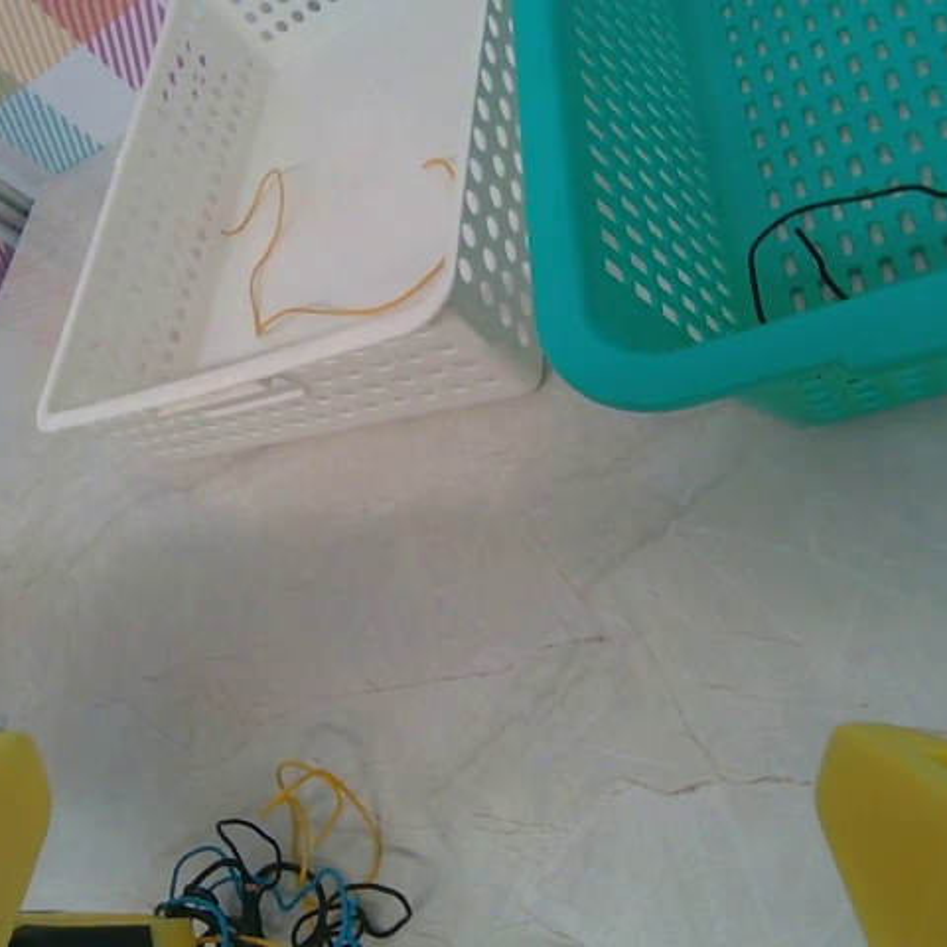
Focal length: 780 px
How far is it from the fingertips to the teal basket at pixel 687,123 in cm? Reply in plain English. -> The straight-line distance between the gripper tips and the teal basket at pixel 687,123 is 27.9 centimetres.
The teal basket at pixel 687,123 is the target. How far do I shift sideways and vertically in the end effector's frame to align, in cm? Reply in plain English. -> To line the gripper up with the teal basket at pixel 687,123 in its own frame, it should move 10.0 centimetres right and 6.4 centimetres up.
